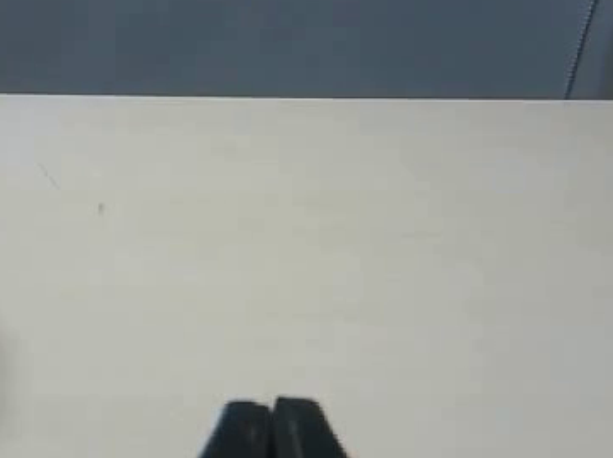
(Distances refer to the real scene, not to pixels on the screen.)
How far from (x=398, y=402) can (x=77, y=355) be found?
0.155 meters

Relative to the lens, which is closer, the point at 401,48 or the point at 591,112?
the point at 591,112

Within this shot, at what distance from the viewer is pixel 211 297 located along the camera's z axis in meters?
0.446

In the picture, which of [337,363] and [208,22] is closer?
[337,363]

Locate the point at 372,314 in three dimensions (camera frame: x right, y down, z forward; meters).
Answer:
(0.035, 0.045, 0.441)

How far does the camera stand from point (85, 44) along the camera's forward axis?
0.895 metres

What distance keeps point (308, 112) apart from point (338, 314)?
0.835 ft

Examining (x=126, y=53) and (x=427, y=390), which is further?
(x=126, y=53)

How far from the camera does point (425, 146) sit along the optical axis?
61.2 cm

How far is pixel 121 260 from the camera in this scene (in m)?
0.472

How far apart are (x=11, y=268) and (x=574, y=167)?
0.382 m

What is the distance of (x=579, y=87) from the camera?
3.379ft

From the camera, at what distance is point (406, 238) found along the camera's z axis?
0.506 metres

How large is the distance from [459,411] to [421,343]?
4.9 centimetres

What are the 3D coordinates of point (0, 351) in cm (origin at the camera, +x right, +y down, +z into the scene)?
(-14.8, 6.0, 40.0)

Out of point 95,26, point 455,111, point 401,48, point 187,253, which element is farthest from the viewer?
point 401,48

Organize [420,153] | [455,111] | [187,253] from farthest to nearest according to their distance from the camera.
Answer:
[455,111] > [420,153] > [187,253]

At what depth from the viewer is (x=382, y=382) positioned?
1.303 ft

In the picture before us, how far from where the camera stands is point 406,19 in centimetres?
94.4

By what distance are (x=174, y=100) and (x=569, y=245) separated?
323mm

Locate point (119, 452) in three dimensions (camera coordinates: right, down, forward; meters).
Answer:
(-0.079, 0.095, 0.352)

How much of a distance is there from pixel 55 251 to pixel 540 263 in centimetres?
28.0

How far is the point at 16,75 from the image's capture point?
89.7 centimetres
